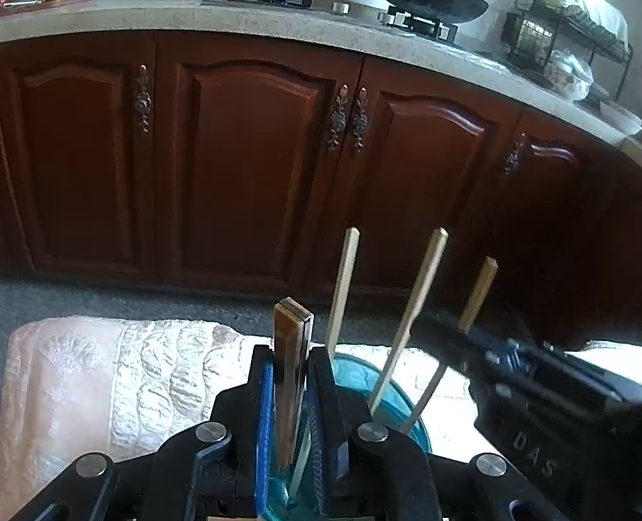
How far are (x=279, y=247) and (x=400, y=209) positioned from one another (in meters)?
0.310

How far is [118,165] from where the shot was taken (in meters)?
0.746

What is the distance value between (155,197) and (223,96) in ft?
0.932

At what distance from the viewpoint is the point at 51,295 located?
93.4cm

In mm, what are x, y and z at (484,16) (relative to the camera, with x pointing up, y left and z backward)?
(850, -590, -1074)

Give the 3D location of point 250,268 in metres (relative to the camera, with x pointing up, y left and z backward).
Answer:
(-0.019, 0.181, -0.988)

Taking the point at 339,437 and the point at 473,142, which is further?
the point at 473,142

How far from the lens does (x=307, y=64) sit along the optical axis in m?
0.668

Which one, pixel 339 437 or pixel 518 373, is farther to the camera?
pixel 518 373

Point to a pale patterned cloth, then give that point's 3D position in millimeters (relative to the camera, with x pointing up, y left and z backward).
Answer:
(85,378), at (-98, 194, -268)

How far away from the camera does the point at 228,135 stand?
29.27 inches

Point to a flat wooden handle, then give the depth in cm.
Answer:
[292, 360], 11.7 cm

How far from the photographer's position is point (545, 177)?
884 millimetres

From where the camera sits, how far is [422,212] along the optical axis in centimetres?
92.5

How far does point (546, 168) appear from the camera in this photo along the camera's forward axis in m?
0.867

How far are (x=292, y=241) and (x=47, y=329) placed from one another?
2.254 ft

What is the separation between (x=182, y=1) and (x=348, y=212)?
60.7 centimetres

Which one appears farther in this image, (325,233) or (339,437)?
(325,233)

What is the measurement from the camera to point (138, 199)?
0.810 m
